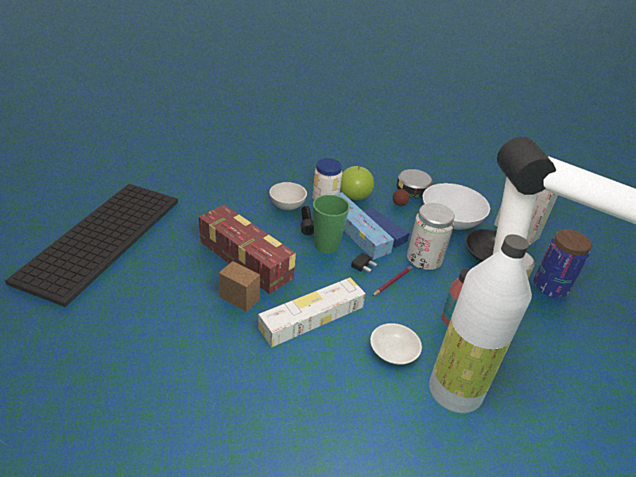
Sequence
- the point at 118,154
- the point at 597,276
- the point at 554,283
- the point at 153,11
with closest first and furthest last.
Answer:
the point at 554,283, the point at 597,276, the point at 118,154, the point at 153,11

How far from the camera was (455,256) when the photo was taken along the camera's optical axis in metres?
1.123

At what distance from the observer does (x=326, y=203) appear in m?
1.085

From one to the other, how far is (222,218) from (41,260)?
1.124 ft

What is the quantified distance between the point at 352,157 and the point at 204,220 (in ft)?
1.717

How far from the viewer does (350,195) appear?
1.223m

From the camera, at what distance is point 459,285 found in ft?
3.002

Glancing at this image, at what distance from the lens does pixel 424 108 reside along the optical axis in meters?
1.694

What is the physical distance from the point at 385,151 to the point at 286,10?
1275 mm

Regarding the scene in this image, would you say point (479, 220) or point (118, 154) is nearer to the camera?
point (479, 220)

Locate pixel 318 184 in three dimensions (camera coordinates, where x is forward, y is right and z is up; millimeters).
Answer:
(1194, 1, 123)

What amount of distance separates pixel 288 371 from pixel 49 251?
525 mm

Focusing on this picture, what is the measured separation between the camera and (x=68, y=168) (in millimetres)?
1264

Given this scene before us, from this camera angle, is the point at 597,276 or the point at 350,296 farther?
the point at 597,276

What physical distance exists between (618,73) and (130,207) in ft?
6.439

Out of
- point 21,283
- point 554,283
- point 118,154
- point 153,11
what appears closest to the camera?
point 21,283

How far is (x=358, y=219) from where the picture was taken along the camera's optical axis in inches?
44.55

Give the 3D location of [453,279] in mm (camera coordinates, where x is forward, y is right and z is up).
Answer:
(1066, 274, -83)

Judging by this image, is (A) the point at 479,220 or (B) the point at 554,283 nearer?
(B) the point at 554,283

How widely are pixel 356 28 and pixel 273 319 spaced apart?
69.08 inches

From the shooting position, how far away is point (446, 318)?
3.154ft

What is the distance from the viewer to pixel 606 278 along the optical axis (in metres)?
1.107

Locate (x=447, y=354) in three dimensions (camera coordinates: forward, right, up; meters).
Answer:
(0.782, 0.191, -0.171)
